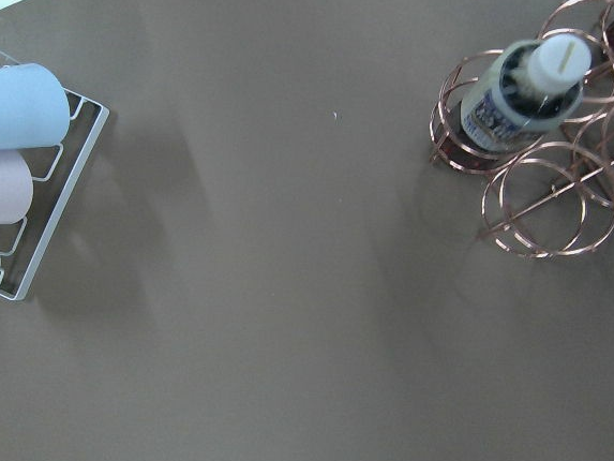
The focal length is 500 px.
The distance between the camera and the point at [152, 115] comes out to 48 cm.
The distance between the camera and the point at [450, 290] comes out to 43 cm.
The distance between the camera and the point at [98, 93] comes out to 49 cm.
